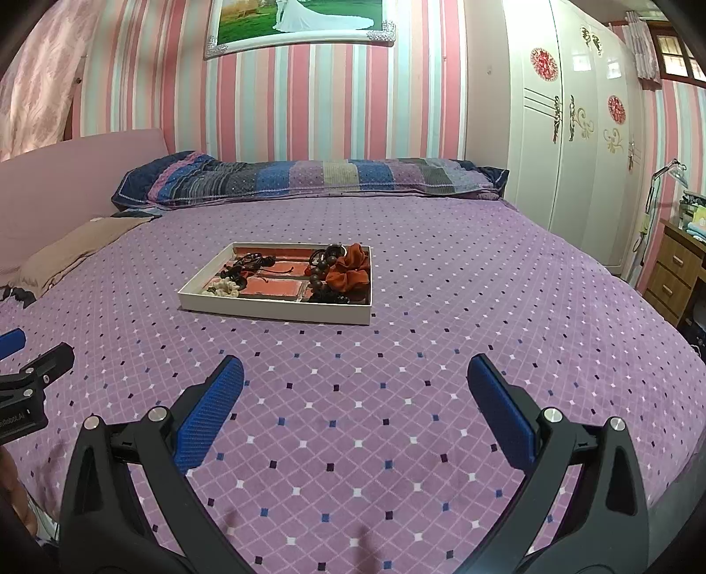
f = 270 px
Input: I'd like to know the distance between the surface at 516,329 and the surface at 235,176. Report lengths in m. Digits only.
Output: 1.38
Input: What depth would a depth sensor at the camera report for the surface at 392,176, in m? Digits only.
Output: 1.26
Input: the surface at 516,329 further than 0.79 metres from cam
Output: No
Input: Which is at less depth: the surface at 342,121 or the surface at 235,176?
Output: surface at 235,176
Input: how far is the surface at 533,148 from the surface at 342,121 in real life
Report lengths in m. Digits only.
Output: 1.25
